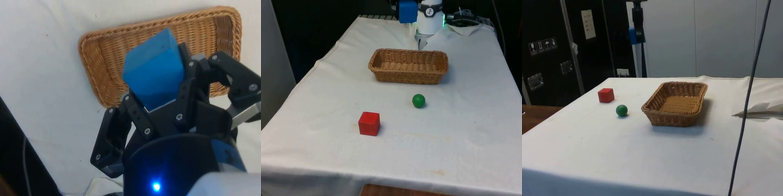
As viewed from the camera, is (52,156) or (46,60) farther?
(52,156)

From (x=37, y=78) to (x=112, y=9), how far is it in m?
0.243

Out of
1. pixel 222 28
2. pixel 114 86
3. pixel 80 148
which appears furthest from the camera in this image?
pixel 80 148

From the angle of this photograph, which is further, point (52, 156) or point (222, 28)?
point (52, 156)

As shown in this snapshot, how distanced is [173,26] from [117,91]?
0.621 ft

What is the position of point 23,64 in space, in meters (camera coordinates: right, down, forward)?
(-0.242, -0.086, 0.561)

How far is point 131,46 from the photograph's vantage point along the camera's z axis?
51.2 cm

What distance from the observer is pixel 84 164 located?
0.777 metres

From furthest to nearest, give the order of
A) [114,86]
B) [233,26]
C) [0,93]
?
[0,93], [114,86], [233,26]

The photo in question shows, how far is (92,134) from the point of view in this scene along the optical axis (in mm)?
694

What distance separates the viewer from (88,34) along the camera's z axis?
17.47 inches

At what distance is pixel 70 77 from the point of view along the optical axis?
0.579m

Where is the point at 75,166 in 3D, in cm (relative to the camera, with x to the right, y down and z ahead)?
(-17.4, 20.1, 78.3)

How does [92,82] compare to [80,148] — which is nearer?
[92,82]

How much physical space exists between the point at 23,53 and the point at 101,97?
0.196 metres

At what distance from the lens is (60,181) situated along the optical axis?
2.730 feet

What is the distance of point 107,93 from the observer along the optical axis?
558mm

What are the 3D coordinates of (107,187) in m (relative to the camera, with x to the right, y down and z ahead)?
(-0.081, 0.290, 0.846)

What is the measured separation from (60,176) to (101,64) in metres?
0.463

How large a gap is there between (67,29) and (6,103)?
268 millimetres

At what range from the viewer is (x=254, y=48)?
530 millimetres

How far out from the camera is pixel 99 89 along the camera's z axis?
0.531 meters

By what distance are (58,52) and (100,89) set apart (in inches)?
4.74
